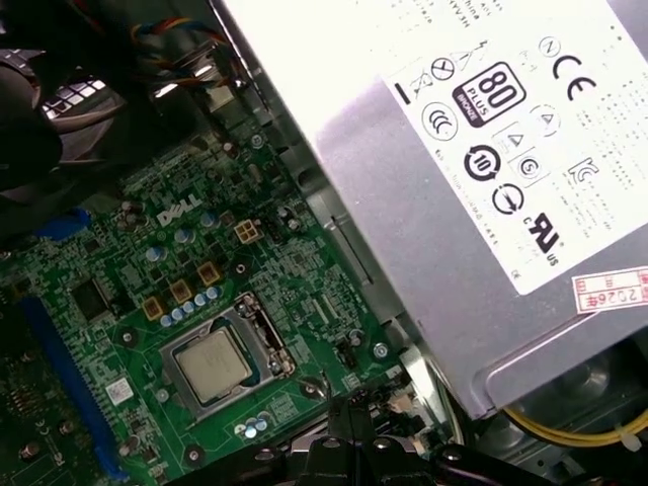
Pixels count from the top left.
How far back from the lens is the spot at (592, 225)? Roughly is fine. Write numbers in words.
seven centimetres

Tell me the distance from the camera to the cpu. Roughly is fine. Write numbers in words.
twenty-one centimetres

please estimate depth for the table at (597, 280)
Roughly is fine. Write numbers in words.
not visible

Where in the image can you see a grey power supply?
(476, 191)

